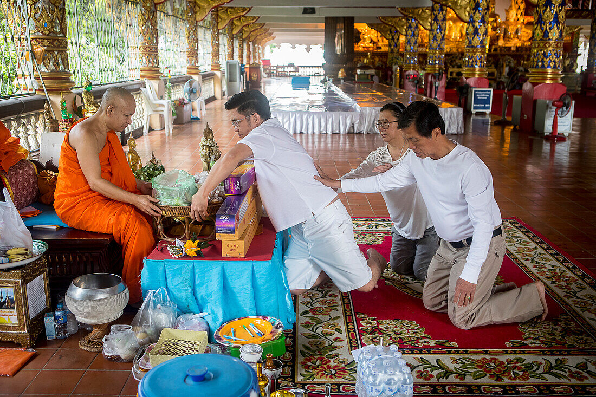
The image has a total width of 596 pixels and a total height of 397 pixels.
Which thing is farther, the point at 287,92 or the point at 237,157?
the point at 287,92

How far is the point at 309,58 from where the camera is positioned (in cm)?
5116

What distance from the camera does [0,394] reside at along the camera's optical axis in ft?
6.92

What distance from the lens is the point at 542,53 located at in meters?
9.84

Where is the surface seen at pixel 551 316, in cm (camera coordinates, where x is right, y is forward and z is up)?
(142, 283, -66)

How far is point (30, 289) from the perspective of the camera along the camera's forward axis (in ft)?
8.13

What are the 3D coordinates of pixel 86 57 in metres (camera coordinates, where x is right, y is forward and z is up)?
(-3.33, 7.91, 2.21)

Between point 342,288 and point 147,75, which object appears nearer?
point 342,288

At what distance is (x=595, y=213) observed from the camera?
15.7 ft

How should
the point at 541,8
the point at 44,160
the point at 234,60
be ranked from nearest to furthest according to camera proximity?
the point at 44,160 < the point at 541,8 < the point at 234,60

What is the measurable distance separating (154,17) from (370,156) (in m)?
8.37

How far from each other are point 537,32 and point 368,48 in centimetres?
1615

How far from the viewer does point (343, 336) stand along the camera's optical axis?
2604 mm

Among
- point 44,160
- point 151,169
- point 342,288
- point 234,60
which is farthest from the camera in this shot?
point 234,60

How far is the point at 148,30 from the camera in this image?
394 inches

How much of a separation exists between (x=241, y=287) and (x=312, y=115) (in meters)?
7.73

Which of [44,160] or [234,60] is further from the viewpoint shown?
[234,60]

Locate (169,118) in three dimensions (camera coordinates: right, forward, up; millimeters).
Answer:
(-2487, 9766, 1556)

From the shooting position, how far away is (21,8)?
5.52 meters

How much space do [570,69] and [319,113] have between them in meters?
17.0

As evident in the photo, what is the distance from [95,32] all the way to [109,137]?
20.4 feet

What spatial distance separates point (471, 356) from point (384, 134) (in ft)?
4.58

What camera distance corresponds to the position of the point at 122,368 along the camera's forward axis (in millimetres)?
2324
